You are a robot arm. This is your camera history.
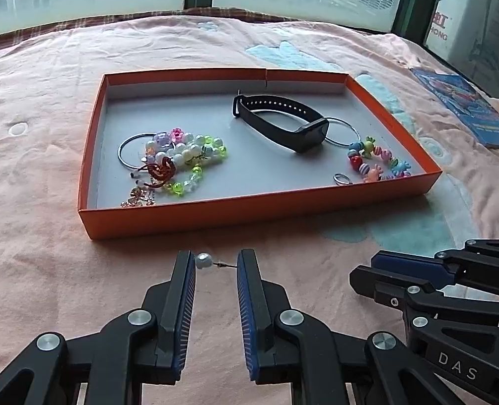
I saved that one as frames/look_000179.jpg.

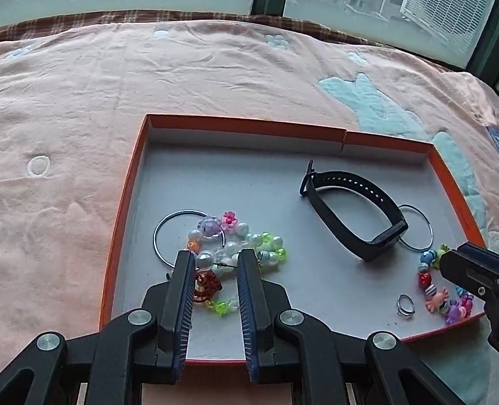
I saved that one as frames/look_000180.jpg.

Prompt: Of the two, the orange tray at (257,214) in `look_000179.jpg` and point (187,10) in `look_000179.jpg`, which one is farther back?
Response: Point (187,10) in `look_000179.jpg` is more distant.

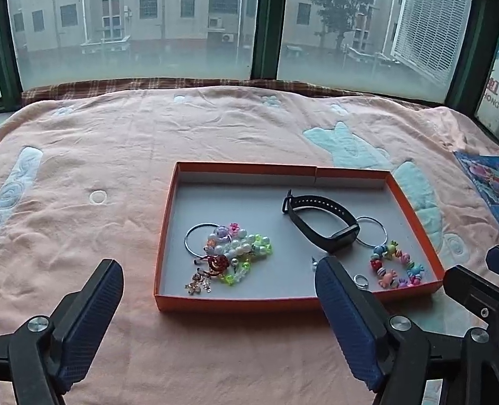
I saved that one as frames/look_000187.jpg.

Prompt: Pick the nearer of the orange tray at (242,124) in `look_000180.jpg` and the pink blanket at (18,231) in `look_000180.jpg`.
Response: The pink blanket, by the look of it.

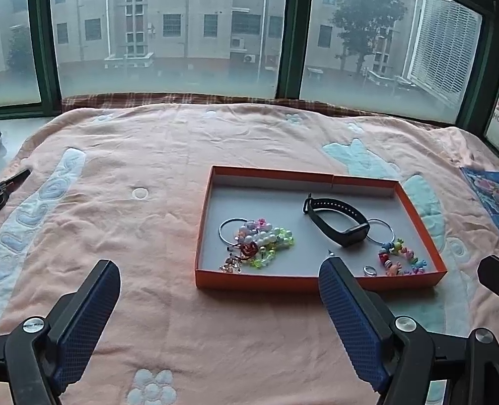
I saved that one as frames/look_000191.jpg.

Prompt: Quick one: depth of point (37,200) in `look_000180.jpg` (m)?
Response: Around 0.202 metres.

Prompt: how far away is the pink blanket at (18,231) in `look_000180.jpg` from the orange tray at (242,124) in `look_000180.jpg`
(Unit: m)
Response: About 0.205 metres apart.

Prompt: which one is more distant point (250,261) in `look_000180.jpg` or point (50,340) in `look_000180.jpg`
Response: Point (250,261) in `look_000180.jpg` is farther.

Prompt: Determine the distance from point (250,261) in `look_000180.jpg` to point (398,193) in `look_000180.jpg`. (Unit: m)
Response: About 0.218 metres apart.

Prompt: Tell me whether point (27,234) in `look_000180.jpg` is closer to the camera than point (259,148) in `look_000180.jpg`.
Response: yes

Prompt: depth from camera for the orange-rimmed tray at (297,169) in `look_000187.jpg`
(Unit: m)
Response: Maybe 0.395 metres.

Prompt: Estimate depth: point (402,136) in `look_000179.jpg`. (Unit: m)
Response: Its depth is about 0.291 metres.

